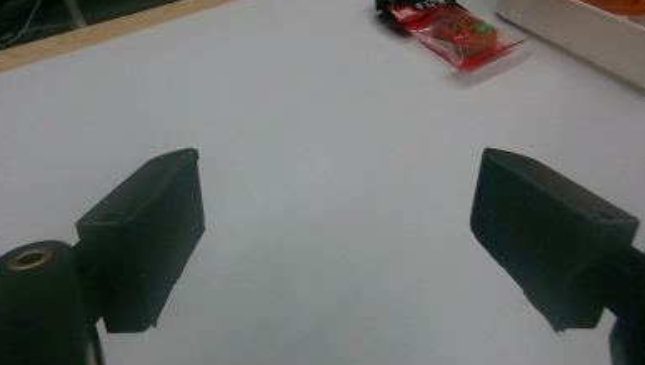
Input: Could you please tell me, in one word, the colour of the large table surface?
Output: White
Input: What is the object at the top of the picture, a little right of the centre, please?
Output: A small snack packet
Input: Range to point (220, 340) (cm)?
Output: 18.8
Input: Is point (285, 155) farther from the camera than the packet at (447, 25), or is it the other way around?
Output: packet at (447, 25)
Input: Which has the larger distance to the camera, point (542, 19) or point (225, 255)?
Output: point (542, 19)
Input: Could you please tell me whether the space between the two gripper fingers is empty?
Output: Yes, there is nothing between the two gripper fingers.
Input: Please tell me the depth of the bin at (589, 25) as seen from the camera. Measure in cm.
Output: 35.9
